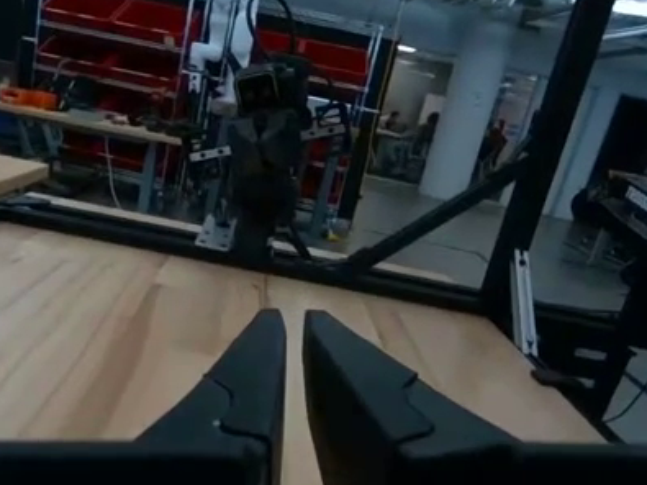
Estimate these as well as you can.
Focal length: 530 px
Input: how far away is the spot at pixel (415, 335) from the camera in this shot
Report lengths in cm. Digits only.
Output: 68.1
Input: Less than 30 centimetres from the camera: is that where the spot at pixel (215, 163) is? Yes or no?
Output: no
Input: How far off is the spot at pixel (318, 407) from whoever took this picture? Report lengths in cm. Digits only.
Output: 9.5
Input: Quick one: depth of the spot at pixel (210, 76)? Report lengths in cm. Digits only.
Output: 295.4
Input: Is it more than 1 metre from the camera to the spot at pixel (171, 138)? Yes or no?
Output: yes
